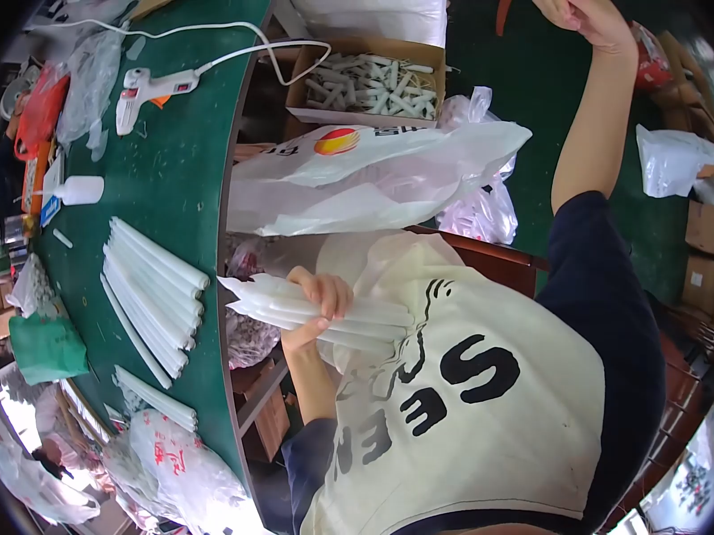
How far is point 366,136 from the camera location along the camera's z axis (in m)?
0.46

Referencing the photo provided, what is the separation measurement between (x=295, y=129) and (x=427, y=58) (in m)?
0.40

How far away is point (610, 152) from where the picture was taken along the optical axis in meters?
0.17

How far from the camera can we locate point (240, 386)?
95.2cm

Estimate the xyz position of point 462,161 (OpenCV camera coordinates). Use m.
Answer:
(0.241, -0.245, 0.567)

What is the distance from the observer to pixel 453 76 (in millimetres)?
892

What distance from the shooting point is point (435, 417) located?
0.549ft

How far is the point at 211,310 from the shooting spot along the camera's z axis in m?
0.32

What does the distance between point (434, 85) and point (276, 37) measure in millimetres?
658

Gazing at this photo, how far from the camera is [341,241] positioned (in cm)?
55.7

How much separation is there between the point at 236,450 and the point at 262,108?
0.99 meters

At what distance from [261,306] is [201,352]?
193 mm

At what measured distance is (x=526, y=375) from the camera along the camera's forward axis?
0.15 meters

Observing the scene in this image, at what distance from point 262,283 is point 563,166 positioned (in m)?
0.33

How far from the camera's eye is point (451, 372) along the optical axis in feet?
0.63

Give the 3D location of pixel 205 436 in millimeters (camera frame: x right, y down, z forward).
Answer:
(-281, 308, 378)

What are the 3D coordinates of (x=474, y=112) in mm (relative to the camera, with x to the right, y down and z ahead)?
(318, -429, 618)
